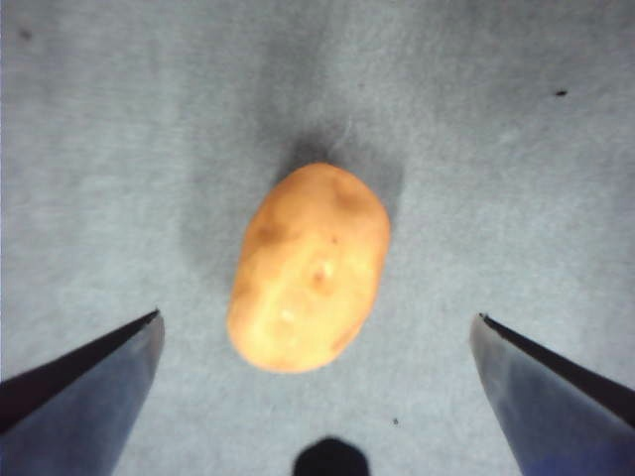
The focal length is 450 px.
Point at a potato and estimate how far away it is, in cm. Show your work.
Position in the image: (309, 267)
Opposite edges: (284, 371), (334, 167)
Span in the image = √((334 - 284)² + (371 - 167)²) = 210 px
Physical span ≈ 9.0 cm
Distance from the camera = focal length · physical span / span in the image = 450 · 9.0 / 210 = 19.3 cm
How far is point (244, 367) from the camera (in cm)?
24.6
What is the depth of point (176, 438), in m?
0.255
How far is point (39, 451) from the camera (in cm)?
7.8
